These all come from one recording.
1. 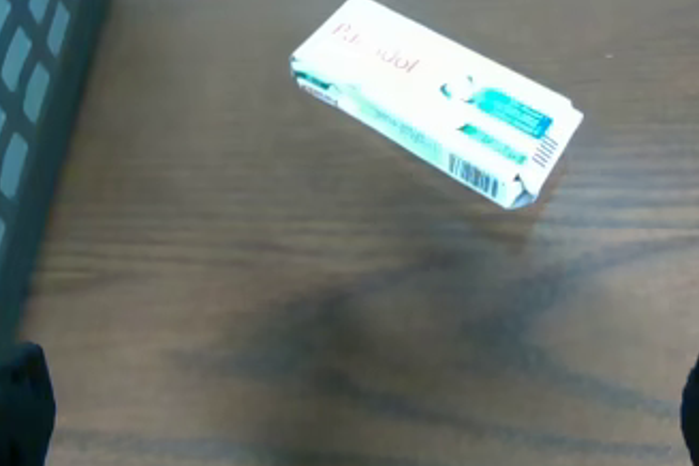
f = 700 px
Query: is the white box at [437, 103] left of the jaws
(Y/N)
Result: N
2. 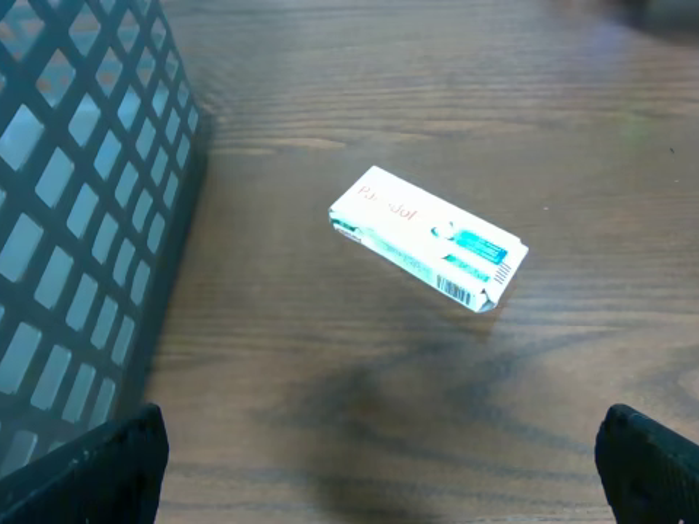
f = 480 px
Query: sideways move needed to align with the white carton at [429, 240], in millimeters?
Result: 30 mm to the right
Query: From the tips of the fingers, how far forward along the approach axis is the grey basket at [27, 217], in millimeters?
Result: about 103 mm
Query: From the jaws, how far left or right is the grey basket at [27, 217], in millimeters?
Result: 140 mm to the left
